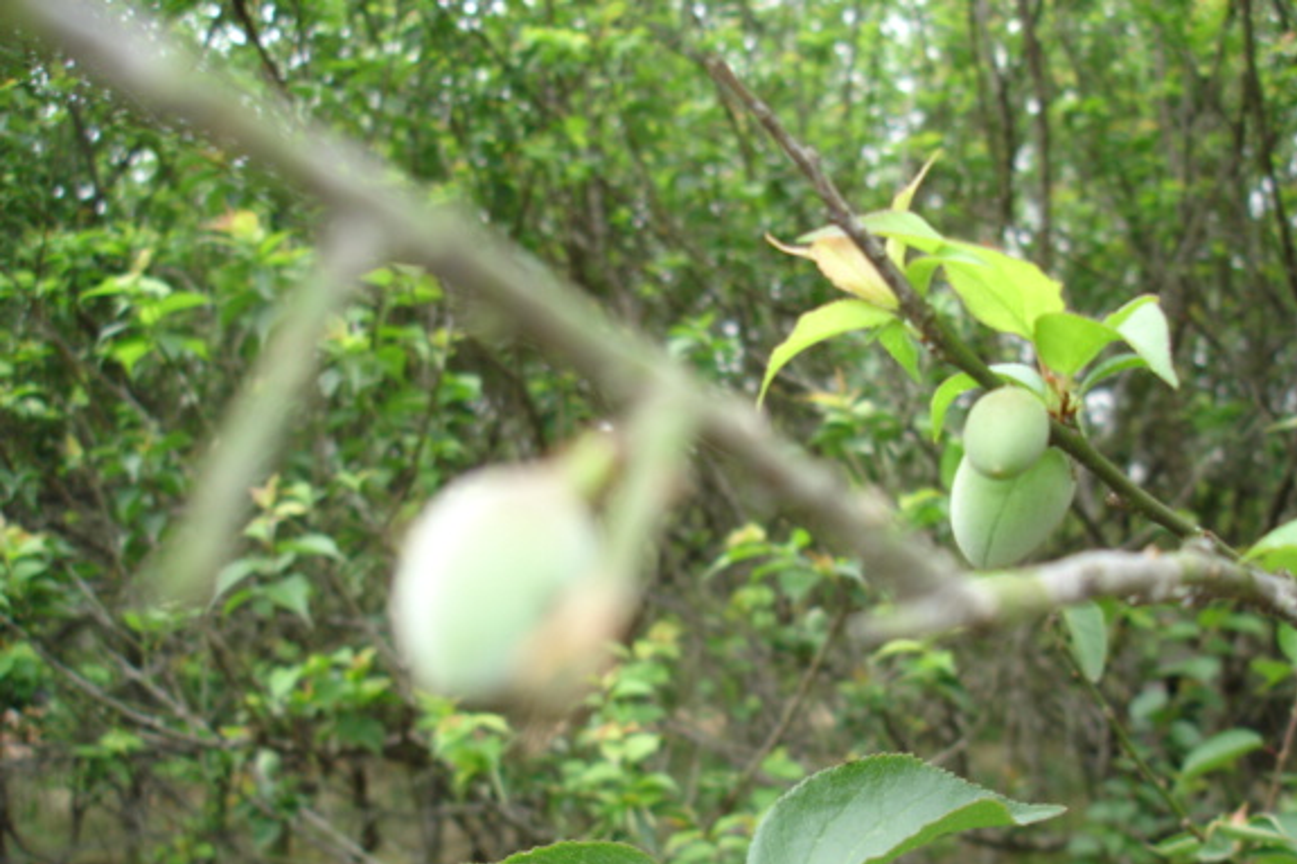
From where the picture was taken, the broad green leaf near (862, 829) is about 27.1 cm away.
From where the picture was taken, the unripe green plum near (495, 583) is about 15.2 cm away.
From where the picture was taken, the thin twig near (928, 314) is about 23.6 cm away.
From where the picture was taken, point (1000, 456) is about 25.1 cm away.
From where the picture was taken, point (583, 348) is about 12.7 cm away.
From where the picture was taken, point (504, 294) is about 12.6 cm away.
